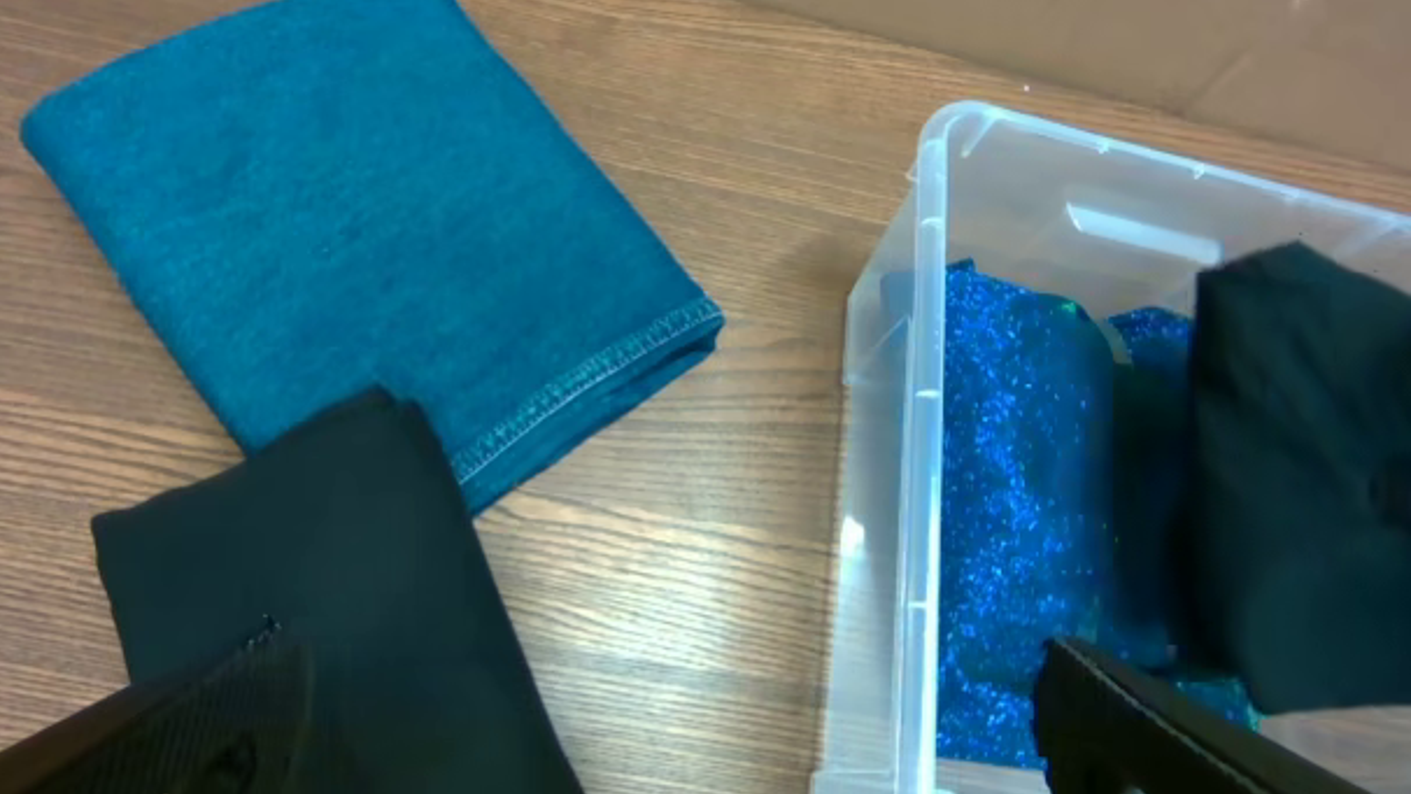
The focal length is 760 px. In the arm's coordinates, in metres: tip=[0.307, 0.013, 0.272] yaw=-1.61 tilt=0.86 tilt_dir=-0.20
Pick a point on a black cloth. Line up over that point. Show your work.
Black cloth: at (320, 583)
Going straight down, the gripper lands at: (553, 690)
Gap right in the image ≈ -0.093 m
Gap up in the image ≈ 0.035 m
Image right, in the arm's axes = (cos(yaw), sin(yaw)) = (cos(-1.61), sin(-1.61)) = (-0.039, -0.999)
Image up, in the arm's axes = (-sin(yaw), cos(yaw)) = (0.999, -0.039)
Move = gap right × image right + gap up × image up = -0.093 × (-0.039, -0.999) + 0.035 × (0.999, -0.039) = (0.039, 0.092) m
Goal = tip + move = (0.307, 0.013) + (0.039, 0.092) = (0.346, 0.105) m
Distance to move = √(0.039² + 0.092²) = 0.100 m
Already lined up (within 0.02 m)? 0.100 ≥ 0.02, so no
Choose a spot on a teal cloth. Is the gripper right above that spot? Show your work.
Teal cloth: at (341, 208)
Going straight down, the gripper lands at: (553, 690)
Gap right in the image ≈ -0.120 m
Gap up in the image ≈ 0.215 m
Image right, in the arm's axes = (cos(yaw), sin(yaw)) = (cos(-1.61), sin(-1.61)) = (-0.039, -0.999)
Image up, in the arm's axes = (-sin(yaw), cos(yaw)) = (0.999, -0.039)
Move = gap right × image right + gap up × image up = -0.120 × (-0.039, -0.999) + 0.215 × (0.999, -0.039) = (0.219, 0.111) m
Goal = tip + move = (0.307, 0.013) + (0.219, 0.111) = (0.526, 0.124) m
Distance to move = √(0.219² + 0.111²) = 0.246 m
Lined up (within 0.02 m)? 0.246 ≥ 0.02, so no
